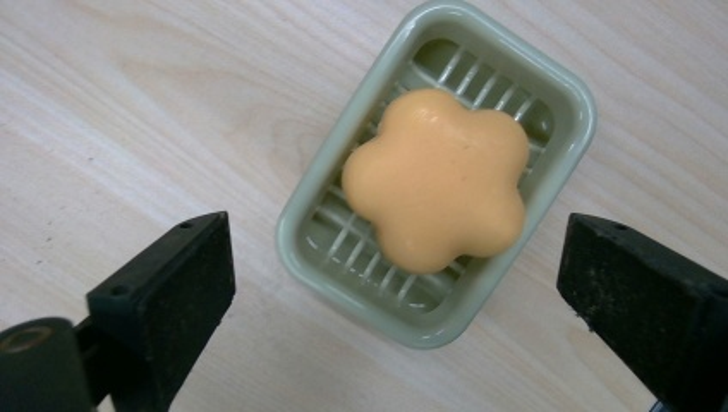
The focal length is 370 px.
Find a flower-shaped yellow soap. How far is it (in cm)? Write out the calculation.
Pixel: (431, 175)
Opposite edges: (427, 272), (441, 91)
Size in the image = sqrt((441 - 427)**2 + (272 - 91)**2) = 182 px
Actual size ~ 6.1 cm
Distance from the camera = focal length * actual size / size in the image = 370 * 6.1 / 182 = 12.4 cm
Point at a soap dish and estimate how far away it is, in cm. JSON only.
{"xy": [450, 52], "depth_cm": 15.4}
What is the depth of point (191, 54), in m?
0.172
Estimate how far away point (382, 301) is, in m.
0.152
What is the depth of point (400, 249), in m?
0.126
